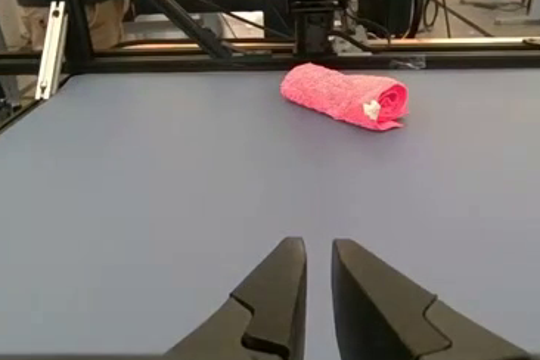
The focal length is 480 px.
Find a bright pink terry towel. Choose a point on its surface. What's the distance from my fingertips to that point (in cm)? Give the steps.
Where the fingertips would meet: pixel (316, 258), depth ≈ 10.9 cm
Bright pink terry towel: pixel (363, 101), depth ≈ 53.4 cm
Ahead = object depth - fingertip depth = 53.4 - 10.9 = 42.5 cm
Right of the fingertips ≈ 9.4 cm
Down from the fingertips ≈ -10.4 cm
Distance = sqrt(ahead^2 + right^2 + down^2) = sqrt(42.5^2 + 9.4^2 + (-10.4)^2) = 44.8 cm
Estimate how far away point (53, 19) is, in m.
0.728
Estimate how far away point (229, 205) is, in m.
0.418
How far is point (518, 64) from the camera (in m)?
0.747
